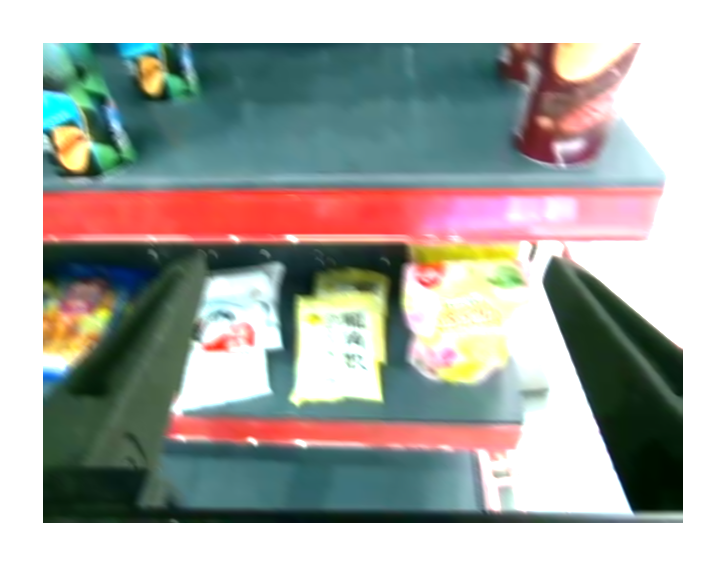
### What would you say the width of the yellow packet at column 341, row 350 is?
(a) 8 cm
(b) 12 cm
b

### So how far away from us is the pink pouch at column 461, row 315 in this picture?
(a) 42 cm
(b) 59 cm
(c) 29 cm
b

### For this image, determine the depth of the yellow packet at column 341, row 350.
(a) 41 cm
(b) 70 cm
b

